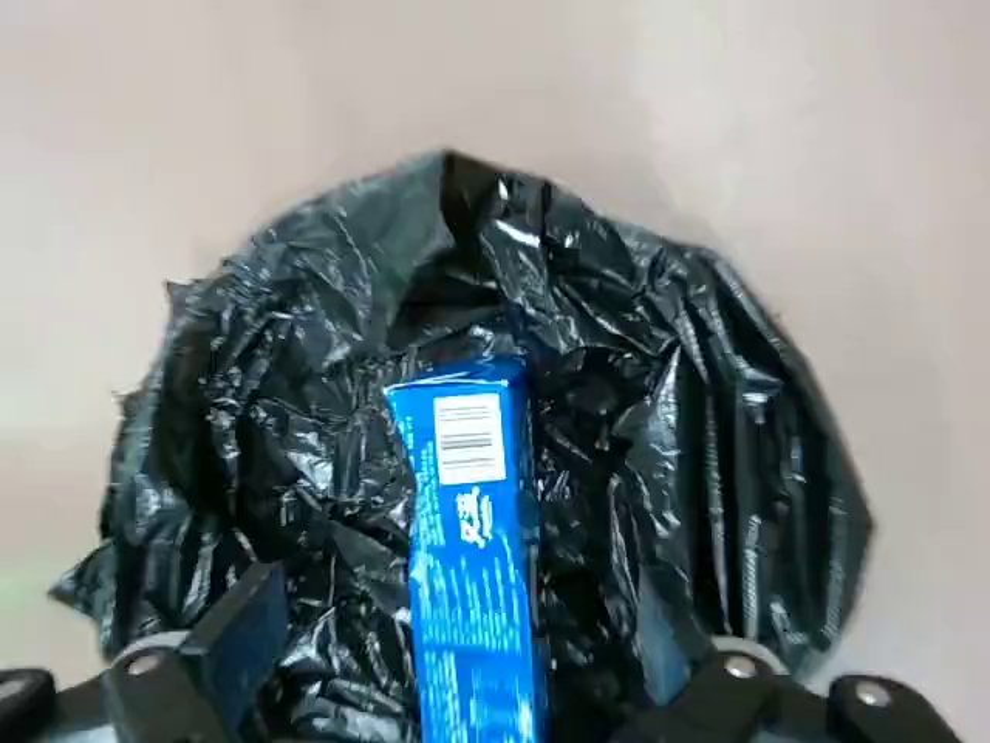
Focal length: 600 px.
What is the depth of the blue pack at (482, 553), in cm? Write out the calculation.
Physical size ≈ 5.4 cm
Edge pixels: (409, 561), (537, 547)
Size in pixels = √((537 − 409)² + (561 − 547)²) = 129 px
Distance from the camera = focal length × physical size / size in pixels = 600 × 5.4 / 129 = 25.1 cm
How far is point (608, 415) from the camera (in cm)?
25.6
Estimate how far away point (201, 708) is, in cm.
7.9
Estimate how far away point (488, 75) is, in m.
0.278
